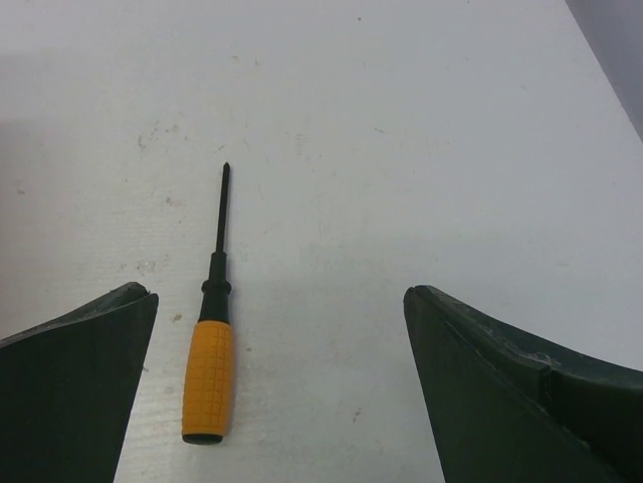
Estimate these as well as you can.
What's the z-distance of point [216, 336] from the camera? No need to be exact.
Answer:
21 cm
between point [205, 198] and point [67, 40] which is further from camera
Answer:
Point [67, 40]
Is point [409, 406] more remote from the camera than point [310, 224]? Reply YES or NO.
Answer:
NO
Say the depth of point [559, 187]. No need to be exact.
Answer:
29 cm
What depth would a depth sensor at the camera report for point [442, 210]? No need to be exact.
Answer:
27 cm
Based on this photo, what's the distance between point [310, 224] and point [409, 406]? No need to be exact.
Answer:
11 cm
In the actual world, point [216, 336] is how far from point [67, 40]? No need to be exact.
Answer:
26 cm
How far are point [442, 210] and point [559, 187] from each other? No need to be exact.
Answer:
8 cm
